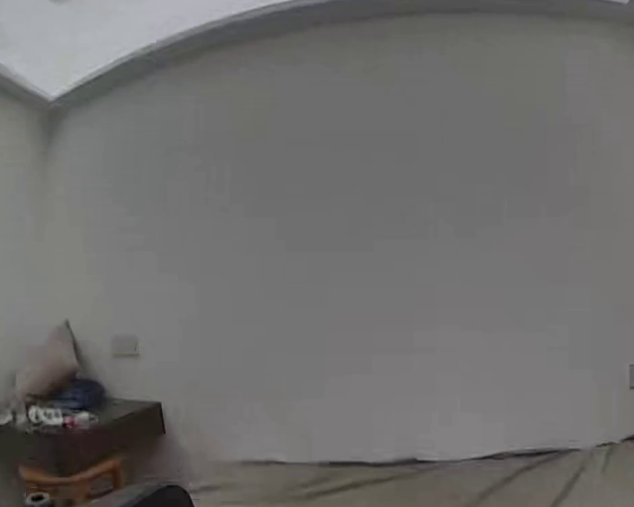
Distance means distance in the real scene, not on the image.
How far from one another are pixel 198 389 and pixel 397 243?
39.12 inches

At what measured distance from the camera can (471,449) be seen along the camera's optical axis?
1.18 m

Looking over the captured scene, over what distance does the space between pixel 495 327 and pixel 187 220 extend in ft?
4.26

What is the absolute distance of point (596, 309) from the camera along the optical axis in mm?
1120

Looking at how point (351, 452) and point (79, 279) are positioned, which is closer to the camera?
point (351, 452)

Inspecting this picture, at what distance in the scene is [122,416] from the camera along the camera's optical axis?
4.395 feet

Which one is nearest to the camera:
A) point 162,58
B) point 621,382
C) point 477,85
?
point 621,382

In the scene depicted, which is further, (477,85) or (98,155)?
(98,155)

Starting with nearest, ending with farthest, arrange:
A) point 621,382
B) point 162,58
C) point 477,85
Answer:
point 621,382
point 477,85
point 162,58

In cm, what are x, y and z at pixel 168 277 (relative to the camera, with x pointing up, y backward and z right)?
(-8.8, -161.0, -64.2)

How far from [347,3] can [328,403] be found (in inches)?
64.26

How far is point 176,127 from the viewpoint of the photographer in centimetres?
171.8

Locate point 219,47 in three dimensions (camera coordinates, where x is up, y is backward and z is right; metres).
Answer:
(1.004, -1.731, -0.522)

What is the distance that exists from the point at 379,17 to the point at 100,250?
165.9 centimetres

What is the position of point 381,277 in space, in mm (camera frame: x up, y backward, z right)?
(-86, -1357, 229)

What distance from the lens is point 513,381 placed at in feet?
3.85

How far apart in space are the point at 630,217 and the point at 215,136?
173.8cm

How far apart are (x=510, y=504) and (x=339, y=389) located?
0.72 m

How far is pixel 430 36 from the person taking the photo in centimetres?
145.4

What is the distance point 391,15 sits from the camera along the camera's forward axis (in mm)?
1519

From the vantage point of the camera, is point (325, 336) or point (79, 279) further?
point (79, 279)

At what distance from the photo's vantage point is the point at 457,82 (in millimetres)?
1391

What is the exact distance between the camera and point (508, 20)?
137.6 centimetres
